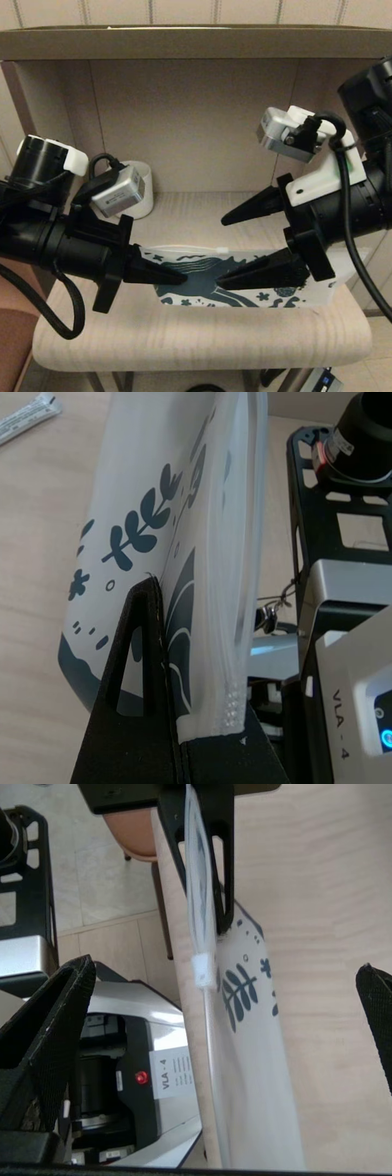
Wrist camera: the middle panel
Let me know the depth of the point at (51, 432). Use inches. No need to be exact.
The depth is 11 in.
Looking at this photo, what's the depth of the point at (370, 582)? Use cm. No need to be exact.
Looks like 47 cm.
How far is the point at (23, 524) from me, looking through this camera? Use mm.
Roughly 244 mm.
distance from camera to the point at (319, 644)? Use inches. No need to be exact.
17 in from the camera.
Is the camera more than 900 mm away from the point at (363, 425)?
no
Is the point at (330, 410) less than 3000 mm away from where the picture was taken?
yes
